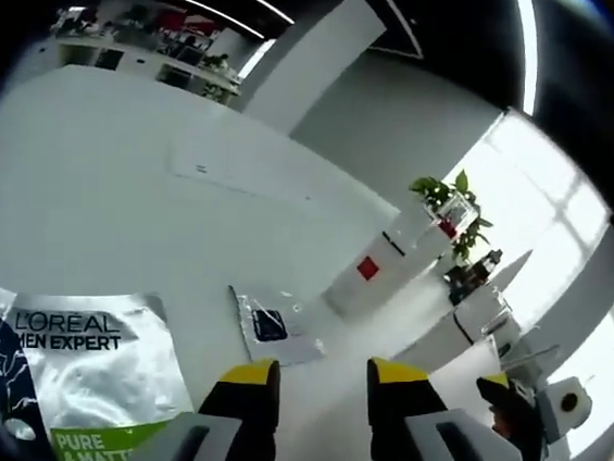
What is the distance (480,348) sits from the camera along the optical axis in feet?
1.34

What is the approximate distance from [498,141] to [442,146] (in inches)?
25.76

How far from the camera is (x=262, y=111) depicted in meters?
2.21

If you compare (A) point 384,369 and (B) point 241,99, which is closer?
(A) point 384,369

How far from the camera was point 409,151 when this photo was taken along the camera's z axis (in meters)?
2.27

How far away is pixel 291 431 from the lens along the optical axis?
0.08 metres

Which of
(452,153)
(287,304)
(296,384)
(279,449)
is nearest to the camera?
(279,449)

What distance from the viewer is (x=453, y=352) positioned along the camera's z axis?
5.94 inches

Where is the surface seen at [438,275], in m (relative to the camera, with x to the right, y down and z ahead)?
(0.455, 0.147, 0.693)

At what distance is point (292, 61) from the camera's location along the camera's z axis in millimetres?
1926

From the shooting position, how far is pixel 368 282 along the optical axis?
200 mm

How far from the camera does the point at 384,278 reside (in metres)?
0.19

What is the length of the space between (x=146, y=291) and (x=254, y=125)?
2.120ft

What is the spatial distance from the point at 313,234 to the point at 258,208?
0.247 ft

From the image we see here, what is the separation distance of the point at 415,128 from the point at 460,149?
1.878 feet

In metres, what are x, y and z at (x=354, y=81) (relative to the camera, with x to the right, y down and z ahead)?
(0.670, -2.266, 2.872)

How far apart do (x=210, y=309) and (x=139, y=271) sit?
0.149 ft

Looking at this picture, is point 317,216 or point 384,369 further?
point 317,216

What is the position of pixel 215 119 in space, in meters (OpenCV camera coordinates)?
(-0.203, -0.252, 0.442)

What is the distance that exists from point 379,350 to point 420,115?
2803 mm

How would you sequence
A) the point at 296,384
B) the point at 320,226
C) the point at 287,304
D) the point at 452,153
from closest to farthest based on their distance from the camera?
the point at 296,384
the point at 287,304
the point at 320,226
the point at 452,153

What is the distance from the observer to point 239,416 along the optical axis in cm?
5.6

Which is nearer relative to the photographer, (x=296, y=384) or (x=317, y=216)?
(x=296, y=384)
